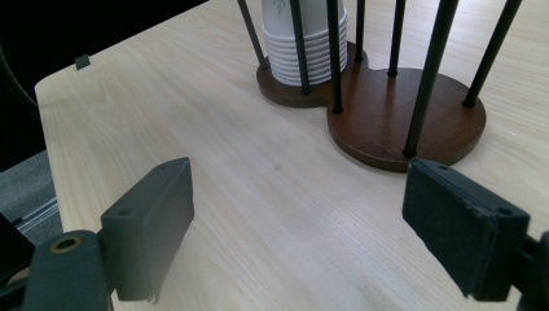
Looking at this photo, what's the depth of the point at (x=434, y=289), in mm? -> 136 millimeters.
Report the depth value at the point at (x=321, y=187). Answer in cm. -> 18.9 centimeters.
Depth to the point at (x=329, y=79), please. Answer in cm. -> 24.8 centimeters.
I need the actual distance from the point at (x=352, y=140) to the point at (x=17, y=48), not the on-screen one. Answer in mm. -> 1323 millimeters.
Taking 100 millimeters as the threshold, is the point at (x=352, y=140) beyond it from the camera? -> Yes.
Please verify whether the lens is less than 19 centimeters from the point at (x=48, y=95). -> No.
